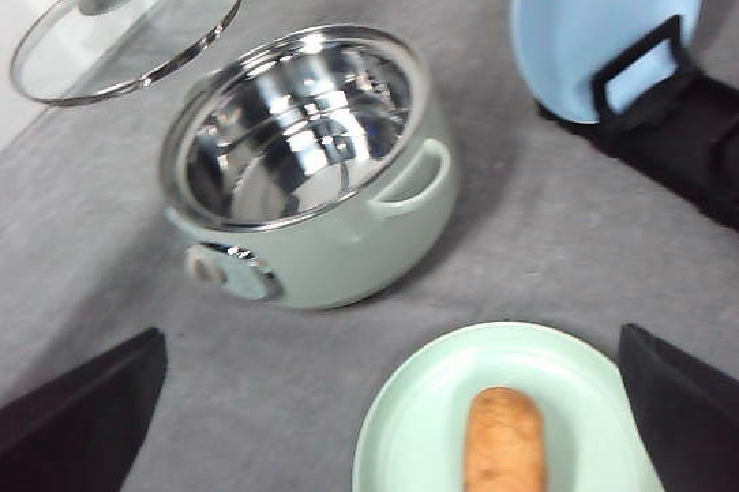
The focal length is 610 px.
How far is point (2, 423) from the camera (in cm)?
8.5
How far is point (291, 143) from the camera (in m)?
0.601
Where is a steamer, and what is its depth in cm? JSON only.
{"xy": [310, 165], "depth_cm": 61.2}
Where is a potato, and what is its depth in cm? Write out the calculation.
Pixel: (503, 455)
Endpoints: (464, 457), (544, 457)
Span in pixels = 544 - 464 = 80 px
Actual span ≈ 4.8 cm
Depth = focal length · actual span / span in pixels = 610 · 4.8 / 80 = 36.6 cm
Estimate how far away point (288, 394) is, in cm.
50.2
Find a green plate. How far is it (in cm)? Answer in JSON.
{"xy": [408, 420], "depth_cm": 45.0}
